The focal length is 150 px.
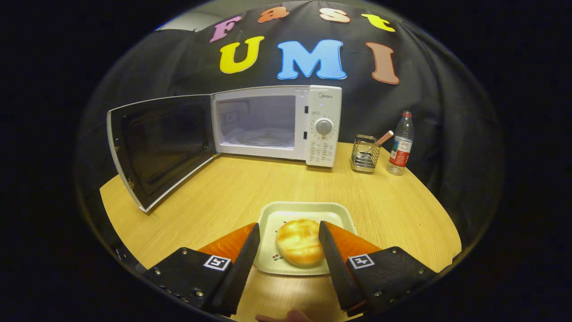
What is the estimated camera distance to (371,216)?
232 millimetres

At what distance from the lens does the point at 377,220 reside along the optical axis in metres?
0.219

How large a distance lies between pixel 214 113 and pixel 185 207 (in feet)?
1.100

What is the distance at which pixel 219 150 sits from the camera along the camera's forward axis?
1.542ft

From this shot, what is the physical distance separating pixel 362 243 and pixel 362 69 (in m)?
0.745

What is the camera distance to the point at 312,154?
37.7 centimetres

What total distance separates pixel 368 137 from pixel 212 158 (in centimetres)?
53.4

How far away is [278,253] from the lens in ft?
0.551

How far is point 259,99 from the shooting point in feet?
1.179

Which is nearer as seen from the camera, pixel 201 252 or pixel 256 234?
pixel 201 252

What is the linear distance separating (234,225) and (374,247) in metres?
0.209

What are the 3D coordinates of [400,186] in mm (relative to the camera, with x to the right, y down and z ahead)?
(299, 61, 312)

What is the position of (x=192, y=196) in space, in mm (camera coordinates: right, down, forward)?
(-232, 81, 286)

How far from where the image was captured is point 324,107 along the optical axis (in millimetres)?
307

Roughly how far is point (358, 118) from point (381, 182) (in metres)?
0.403

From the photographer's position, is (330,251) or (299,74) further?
(299,74)

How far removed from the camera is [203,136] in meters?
0.411

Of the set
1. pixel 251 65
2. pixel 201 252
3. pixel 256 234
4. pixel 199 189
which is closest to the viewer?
pixel 201 252

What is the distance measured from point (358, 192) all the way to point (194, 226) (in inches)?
13.78

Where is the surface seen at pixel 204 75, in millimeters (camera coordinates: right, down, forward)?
(-558, -687, 648)

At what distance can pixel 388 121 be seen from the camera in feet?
1.777

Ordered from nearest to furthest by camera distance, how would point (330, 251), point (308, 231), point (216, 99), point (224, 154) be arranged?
point (330, 251), point (308, 231), point (216, 99), point (224, 154)

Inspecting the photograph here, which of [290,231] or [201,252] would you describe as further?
[290,231]
